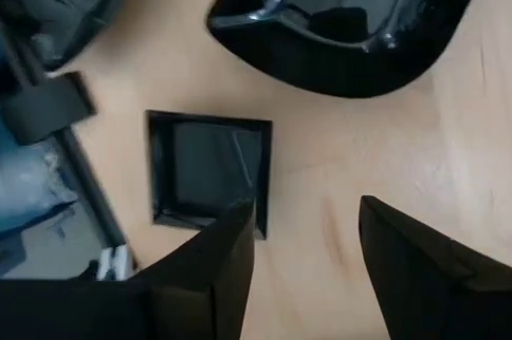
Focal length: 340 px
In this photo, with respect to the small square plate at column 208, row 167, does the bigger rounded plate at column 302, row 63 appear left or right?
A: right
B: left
A: right

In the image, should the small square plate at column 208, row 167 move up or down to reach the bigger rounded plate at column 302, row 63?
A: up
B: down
A: up

